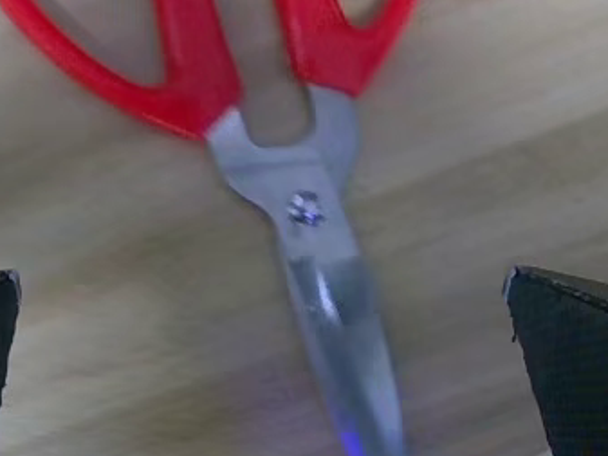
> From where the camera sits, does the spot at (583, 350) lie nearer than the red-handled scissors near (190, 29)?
yes
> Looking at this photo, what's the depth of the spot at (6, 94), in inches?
around 4.7 inches
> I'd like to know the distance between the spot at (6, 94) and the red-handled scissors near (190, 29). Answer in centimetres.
around 3.6 centimetres
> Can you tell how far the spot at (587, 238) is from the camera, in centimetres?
around 14.9 centimetres
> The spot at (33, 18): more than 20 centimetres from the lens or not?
no
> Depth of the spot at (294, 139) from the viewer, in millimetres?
around 135 millimetres
